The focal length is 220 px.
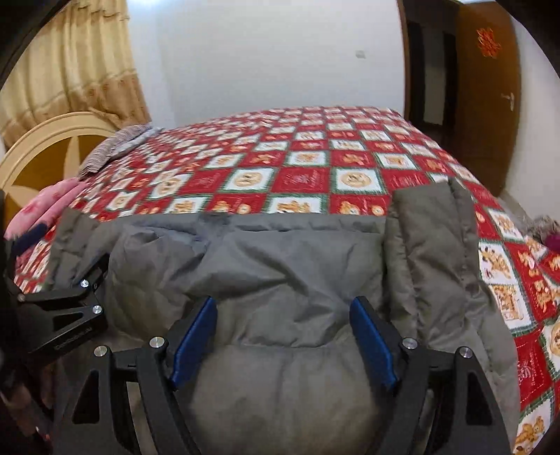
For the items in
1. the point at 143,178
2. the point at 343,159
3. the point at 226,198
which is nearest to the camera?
the point at 226,198

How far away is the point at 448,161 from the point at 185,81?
2388mm

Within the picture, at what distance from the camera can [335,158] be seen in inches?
16.14

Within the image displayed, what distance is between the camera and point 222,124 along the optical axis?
3.010 ft

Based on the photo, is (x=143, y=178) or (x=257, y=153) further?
(x=143, y=178)

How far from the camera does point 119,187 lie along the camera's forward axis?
0.51 metres

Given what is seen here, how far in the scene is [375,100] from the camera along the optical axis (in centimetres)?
157.7

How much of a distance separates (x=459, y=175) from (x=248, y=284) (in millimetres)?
479

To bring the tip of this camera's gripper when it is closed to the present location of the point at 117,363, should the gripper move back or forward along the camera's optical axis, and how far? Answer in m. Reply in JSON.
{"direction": "back", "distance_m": 0.075}

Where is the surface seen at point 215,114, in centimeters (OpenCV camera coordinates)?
(-69.1, -131.5, 187.9)

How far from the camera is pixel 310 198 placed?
1.035 feet

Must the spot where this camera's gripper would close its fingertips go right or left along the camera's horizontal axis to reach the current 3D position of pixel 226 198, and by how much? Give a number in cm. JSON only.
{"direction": "left", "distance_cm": 9.4}

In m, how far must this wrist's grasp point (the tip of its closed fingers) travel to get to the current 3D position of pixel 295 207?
0.20

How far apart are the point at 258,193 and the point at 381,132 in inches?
18.02

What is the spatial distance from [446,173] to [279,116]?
77.8cm

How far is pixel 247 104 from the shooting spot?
1791mm

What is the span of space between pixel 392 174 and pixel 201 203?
0.34 metres

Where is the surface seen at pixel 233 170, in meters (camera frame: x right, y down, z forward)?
(-0.099, -0.143, 0.412)

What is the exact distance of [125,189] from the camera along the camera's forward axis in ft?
1.62

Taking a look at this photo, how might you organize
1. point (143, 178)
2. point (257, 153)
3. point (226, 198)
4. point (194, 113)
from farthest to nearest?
point (194, 113), point (143, 178), point (257, 153), point (226, 198)

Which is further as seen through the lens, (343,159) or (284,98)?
(284,98)

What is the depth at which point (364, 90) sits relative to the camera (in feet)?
5.04

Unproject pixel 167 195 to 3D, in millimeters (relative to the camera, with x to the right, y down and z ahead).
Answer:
(-234, -94, 388)

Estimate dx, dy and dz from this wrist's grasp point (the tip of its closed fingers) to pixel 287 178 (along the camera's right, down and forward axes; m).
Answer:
(0.008, -0.146, 0.236)

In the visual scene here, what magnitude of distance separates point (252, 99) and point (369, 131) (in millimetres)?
1693

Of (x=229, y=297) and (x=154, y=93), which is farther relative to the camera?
(x=154, y=93)

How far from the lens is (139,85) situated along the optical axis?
3.977 ft
